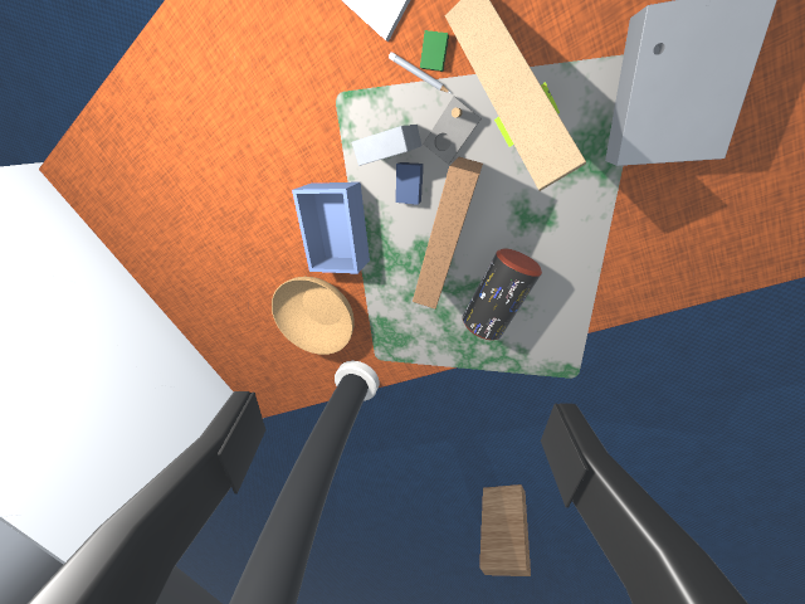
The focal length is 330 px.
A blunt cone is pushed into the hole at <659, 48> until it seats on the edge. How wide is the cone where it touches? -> 1cm
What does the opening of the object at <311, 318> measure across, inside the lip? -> 15cm
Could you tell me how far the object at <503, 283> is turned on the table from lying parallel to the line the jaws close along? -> 73 deg
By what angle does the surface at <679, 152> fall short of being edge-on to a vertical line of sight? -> 90 deg
